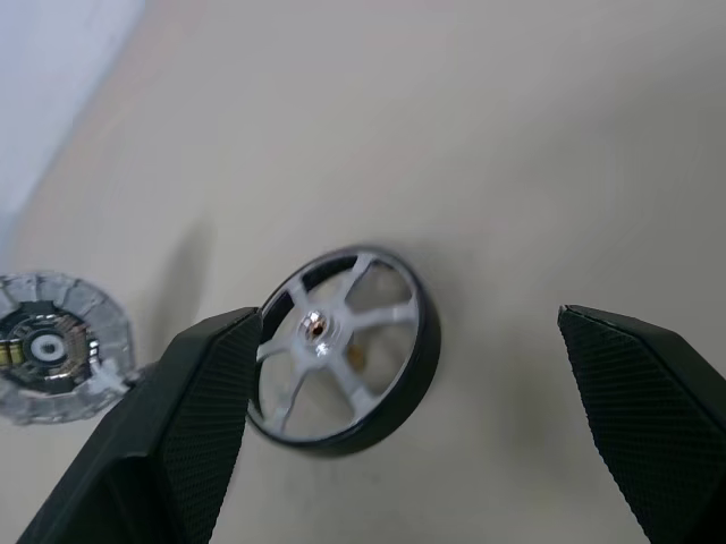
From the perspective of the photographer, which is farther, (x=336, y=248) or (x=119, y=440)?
(x=336, y=248)

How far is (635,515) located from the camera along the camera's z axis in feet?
0.249

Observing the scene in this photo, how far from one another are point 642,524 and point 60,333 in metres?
0.275

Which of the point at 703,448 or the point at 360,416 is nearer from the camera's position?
the point at 703,448

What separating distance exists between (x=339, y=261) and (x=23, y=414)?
21.1 cm

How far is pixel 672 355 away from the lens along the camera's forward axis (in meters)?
0.070

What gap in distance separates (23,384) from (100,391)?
0.132ft

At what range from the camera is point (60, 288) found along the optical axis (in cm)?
23.9

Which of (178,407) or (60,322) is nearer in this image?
(178,407)

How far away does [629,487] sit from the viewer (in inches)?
3.05

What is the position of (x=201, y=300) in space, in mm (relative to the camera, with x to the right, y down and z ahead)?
(-100, 18, 286)

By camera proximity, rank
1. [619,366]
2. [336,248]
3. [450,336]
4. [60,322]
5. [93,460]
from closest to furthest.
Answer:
[93,460] → [619,366] → [450,336] → [336,248] → [60,322]

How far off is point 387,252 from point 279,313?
53mm

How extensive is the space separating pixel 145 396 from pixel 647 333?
7.9cm

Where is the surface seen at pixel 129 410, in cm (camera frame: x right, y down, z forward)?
(-3.1, 1.9, 6.1)

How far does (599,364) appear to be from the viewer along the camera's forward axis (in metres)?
0.085

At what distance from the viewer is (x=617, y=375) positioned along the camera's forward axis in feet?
0.260

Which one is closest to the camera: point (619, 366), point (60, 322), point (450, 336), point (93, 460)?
point (93, 460)

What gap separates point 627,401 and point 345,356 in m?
0.105

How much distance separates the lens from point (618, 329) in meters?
0.079

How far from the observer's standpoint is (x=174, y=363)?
2.71 inches

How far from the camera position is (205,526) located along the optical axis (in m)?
0.070

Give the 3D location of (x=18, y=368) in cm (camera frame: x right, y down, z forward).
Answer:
(-18.9, 5.4, 24.7)
